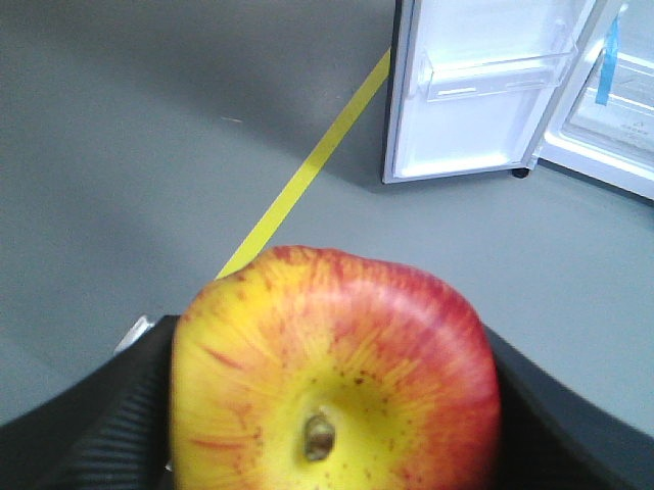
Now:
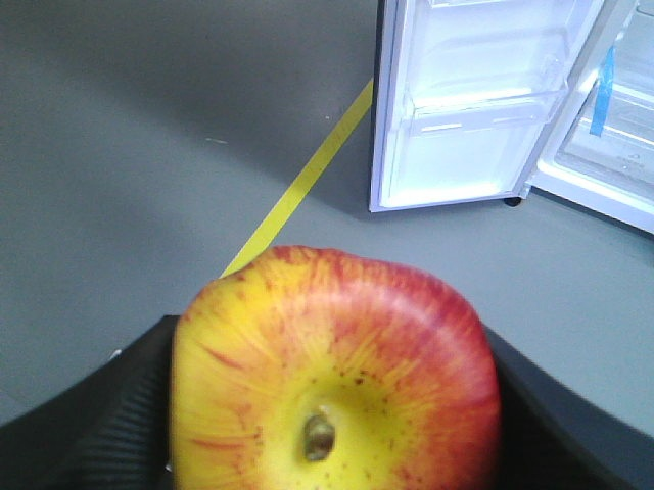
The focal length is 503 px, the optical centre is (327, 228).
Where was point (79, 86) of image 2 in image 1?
[96, 69]
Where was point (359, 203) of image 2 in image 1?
[373, 175]
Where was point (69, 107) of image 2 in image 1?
[88, 89]
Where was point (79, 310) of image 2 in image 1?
[105, 278]
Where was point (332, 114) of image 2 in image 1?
[344, 93]
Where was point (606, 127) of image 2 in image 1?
[611, 95]
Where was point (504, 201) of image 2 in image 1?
[512, 172]
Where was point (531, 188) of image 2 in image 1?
[538, 160]
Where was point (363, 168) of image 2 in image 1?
[375, 144]
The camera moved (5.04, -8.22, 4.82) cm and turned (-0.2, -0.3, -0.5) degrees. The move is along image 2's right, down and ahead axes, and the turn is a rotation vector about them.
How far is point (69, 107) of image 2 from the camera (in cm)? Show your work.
In image 1: (88, 89)
Lens distortion: small
Without the rotation = (88, 89) rotated by (0.2, 0.3, 0.5) degrees = (92, 85)
Parallax in x = 92 − 69 = 23 px
Pixels from centre = 92 − 327 = -235 px
Depth = (focal length × move right − pixels from centre × move ahead) / parallax = (503 × 5.04 − (-235) × 4.82) / 23 = (2535.12 − (-1132.7)) / 23 = 3667.82 / 23 = 159.5 cm
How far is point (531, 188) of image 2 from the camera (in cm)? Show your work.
In image 1: (538, 160)
Lens distortion: small
Without the rotation = (538, 160) rotated by (0.2, 0.3, 0.5) degrees = (542, 160)
Parallax in y = 160 − 188 = -28 px
Pixels from centre = 160 − 228 = -68 px
Depth = (focal length × move down − pixels from centre × move ahead) / parallax = (503 × (-8.22) − (-68) × 4.82) / (-28) = (-4134.66 − (-327.76)) / (-28) = -3806.9 / (-28) = 136.0 cm
